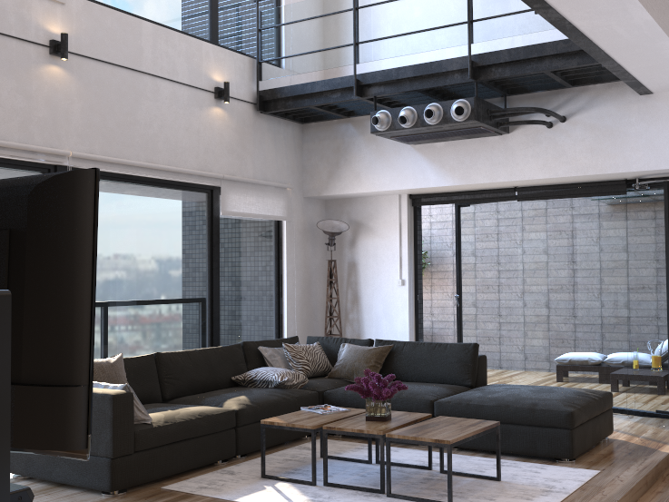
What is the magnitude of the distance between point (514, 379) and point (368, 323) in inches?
61.9

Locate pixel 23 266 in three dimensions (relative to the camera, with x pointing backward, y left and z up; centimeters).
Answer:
(-216, 82, -4)

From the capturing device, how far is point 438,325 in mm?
11309

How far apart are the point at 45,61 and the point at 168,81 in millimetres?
1177

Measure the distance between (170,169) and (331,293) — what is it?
7.74ft

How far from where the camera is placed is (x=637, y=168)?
20.9 ft

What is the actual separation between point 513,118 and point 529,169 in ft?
1.57

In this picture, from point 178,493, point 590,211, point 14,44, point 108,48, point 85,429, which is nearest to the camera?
point 85,429

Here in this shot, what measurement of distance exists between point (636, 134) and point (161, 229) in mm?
3949

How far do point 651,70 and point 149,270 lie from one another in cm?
412

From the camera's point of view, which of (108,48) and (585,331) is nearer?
(108,48)

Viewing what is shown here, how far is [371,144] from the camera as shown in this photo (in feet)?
25.5

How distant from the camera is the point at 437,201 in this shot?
7.88m

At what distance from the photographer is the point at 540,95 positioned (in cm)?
684

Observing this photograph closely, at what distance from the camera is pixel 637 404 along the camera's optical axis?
6976mm

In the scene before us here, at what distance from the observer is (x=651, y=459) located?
5.24 meters

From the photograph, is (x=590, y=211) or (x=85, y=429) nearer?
(x=85, y=429)

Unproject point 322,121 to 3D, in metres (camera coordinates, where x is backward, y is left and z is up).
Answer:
(-8.09, 0.12, 1.30)

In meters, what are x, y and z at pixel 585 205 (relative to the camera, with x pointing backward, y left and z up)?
(-7.40, -2.34, 0.42)

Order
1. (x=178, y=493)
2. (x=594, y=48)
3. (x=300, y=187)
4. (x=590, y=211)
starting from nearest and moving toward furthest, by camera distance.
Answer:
(x=178, y=493) < (x=594, y=48) < (x=590, y=211) < (x=300, y=187)

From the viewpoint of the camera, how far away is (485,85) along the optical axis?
6.62 meters

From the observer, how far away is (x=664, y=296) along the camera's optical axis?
6791 millimetres

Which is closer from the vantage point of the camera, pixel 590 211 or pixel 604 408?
pixel 604 408
